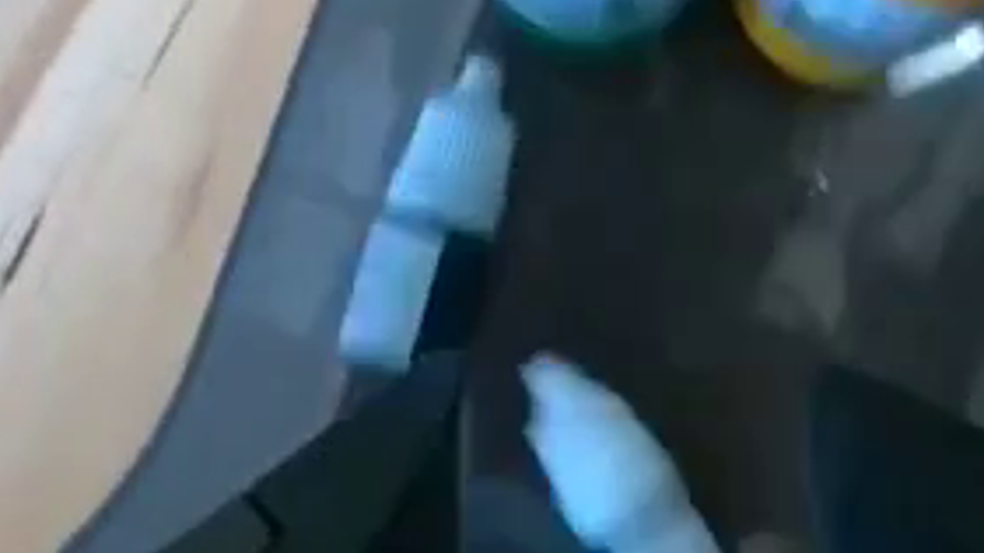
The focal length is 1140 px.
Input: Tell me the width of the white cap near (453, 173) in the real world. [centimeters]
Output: 1.5 centimetres
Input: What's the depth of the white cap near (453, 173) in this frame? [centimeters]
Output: 16.3 centimetres
